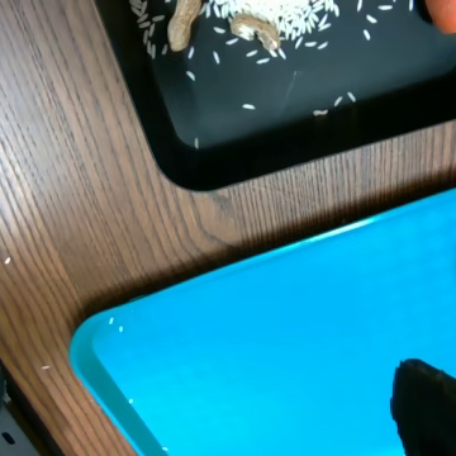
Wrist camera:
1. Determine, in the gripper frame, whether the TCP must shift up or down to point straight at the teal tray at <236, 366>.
Down.
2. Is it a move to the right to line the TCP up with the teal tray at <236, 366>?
Yes.
